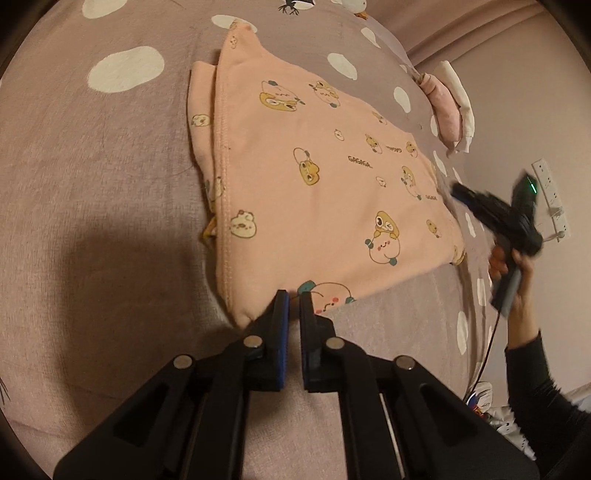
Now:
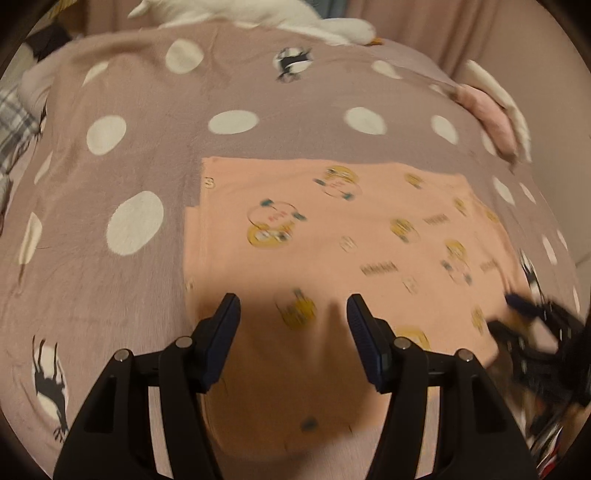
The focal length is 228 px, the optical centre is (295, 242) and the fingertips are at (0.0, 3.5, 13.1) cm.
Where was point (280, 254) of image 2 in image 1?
[287, 119]
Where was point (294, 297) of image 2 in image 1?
[302, 154]
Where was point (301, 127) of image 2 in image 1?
[293, 48]
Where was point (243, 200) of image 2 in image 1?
[252, 74]
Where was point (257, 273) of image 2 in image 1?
[269, 125]
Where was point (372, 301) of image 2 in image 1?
[358, 181]
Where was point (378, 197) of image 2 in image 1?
[354, 116]
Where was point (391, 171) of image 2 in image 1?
[362, 105]
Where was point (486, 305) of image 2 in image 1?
[433, 224]
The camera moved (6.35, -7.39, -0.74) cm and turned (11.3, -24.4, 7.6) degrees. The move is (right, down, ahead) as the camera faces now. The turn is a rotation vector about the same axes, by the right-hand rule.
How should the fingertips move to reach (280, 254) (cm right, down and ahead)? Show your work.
Match in image 1: (287, 119)
Lens distortion: large, but it has little effect on this depth
Without the rotation = (287, 119) rotated by (-11.3, 24.4, -7.6) degrees = (372, 162)
Disparity in x = 372 - 280 = 92 px
Pixels from centre = 372 - 295 = 77 px
Depth = (focal length * move right - pixels from centre * move ahead) / disparity = (228 * 6.35 - 77 * (-0.74)) / 92 = (1447.8 - (-56.98)) / 92 = 1504.78 / 92 = 16.4 cm
Right of the camera = (x - centre x) * depth / focal length = (280 - 295) * 16.4 / 228 = -1.1 cm
Down from the camera = (y - centre y) * depth / focal length = (254 - 242) * 16.4 / 228 = 0.9 cm
From the fingertips = (right, down, depth) - fingertips = (-1.1, 0.9, 16.4) - (0.0, 3.5, 13.1) = (-1.1, -2.6, 3.3) cm
Between the fingers? no
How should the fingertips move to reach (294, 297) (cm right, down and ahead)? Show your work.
Match in image 1: (302, 154)
Lens distortion: small
Without the rotation = (302, 154) rotated by (-11.3, 24.4, -7.6) degrees = (394, 190)
Disparity in y = 190 - 297 = -107 px
Pixels from centre = 190 - 242 = -52 px
Depth = (focal length * move down - pixels from centre * move ahead) / disparity = (228 * (-7.39) - (-52) * (-0.74)) / (-107) = (-1684.92 - 38.48) / (-107) = -1723.4 / (-107) = 16.1 cm
Right of the camera = (x - centre x) * depth / focal length = (294 - 295) * 16.1 / 228 = -0.1 cm
Down from the camera = (y - centre y) * depth / focal length = (297 - 242) * 16.1 / 228 = 3.9 cm
From the fingertips = (right, down, depth) - fingertips = (-0.1, 3.9, 16.1) - (0.0, 3.5, 13.1) = (-0.1, 0.4, 3.0) cm
Between the fingers? no
